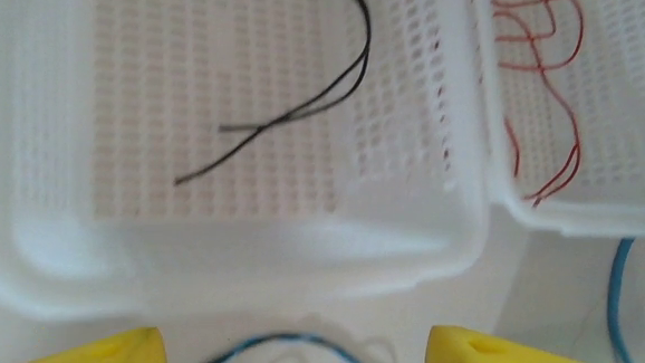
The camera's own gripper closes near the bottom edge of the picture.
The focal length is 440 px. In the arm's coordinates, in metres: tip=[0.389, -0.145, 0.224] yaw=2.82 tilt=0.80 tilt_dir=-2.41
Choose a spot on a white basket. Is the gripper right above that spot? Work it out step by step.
White basket: pixel (121, 36)
Going straight down, the gripper lands at: (187, 319)
Offset right in the picture ≈ -0.030 m
Offset up in the picture ≈ 0.173 m
Picture right, in the arm's axes = (cos(yaw), sin(yaw)) = (cos(2.82), sin(2.82)) = (-0.949, 0.316)
Picture up, in the arm's axes = (-sin(yaw), cos(yaw)) = (-0.316, -0.949)
Move = offset right · picture right + offset up · picture up = -0.030 · (-0.949, 0.316) + 0.173 · (-0.316, -0.949) = (-0.026, -0.174) m
New position = tip + move = (0.389, -0.145) + (-0.026, -0.174) = (0.363, -0.319) m
Distance to move = √((-0.026)² + (-0.174)²) = 0.176 m
Lined up (within 0.02 m)? 0.176 ≥ 0.02, so no
